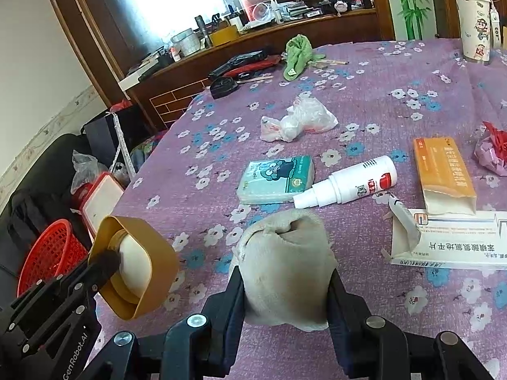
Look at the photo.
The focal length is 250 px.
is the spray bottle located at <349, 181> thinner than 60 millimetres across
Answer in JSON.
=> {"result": true}
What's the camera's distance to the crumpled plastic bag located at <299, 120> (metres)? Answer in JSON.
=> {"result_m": 0.296}
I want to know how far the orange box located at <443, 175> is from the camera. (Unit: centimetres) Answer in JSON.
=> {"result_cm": 17.2}
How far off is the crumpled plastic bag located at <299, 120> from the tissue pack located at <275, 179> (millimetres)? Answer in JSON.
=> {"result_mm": 97}
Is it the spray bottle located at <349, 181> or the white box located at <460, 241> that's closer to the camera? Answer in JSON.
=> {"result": "white box"}
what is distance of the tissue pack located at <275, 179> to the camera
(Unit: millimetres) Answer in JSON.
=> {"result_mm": 251}
